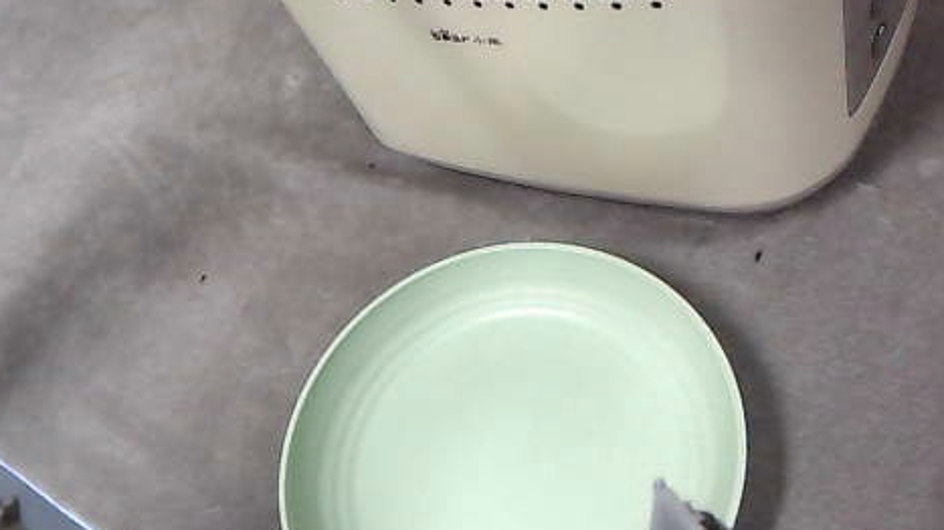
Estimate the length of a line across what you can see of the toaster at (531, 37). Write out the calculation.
True size ≈ 25.0 cm
Opposite edges: (308, 37), (906, 37)
Size in the image = 906 - 308 = 598 px
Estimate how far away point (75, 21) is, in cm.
74.6
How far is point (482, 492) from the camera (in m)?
0.401
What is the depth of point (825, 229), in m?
0.390
